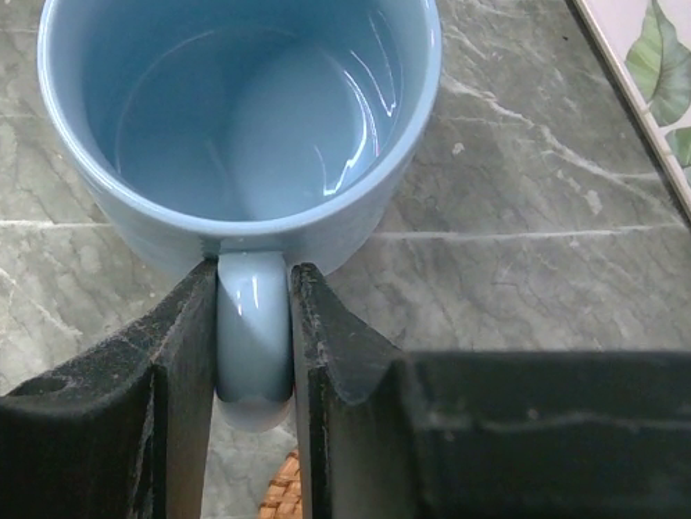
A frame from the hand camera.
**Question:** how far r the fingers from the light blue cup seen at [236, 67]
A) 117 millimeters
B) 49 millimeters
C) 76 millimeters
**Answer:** C

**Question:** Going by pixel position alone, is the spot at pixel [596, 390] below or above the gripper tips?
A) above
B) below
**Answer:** B

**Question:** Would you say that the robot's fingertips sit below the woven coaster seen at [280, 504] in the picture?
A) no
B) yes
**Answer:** A

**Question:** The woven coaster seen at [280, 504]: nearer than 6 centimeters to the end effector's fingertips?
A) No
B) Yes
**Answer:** A

